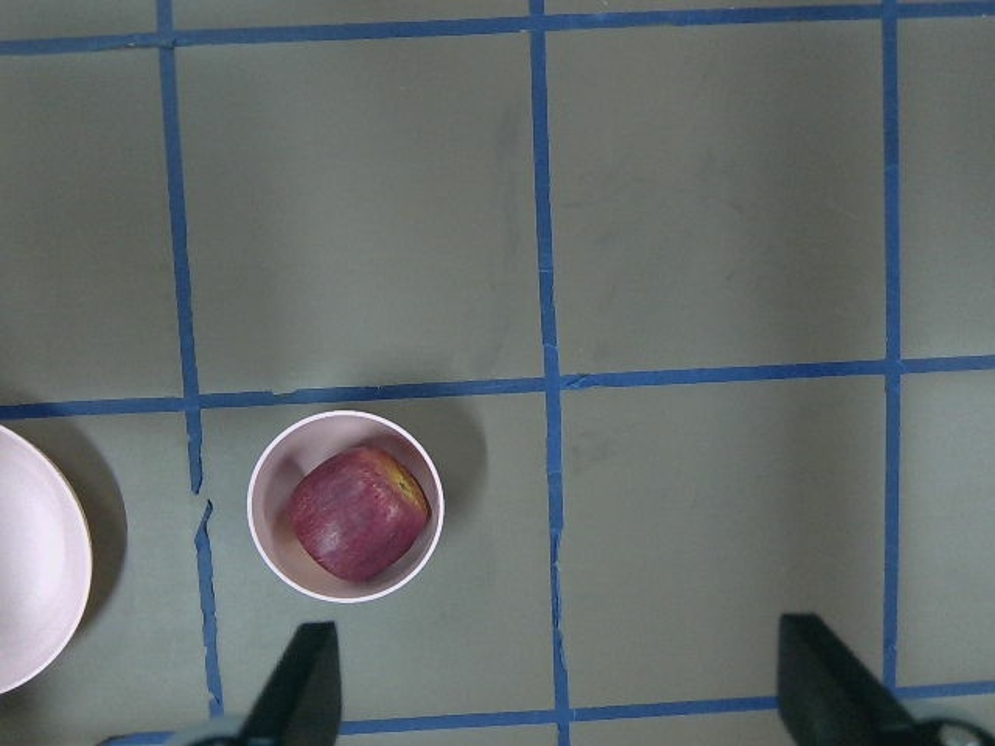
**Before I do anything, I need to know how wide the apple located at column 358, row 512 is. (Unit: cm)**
The apple located at column 358, row 512 is approximately 7.9 cm in width.

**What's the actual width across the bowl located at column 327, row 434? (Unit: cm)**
For the bowl located at column 327, row 434, the width is 12.4 cm.

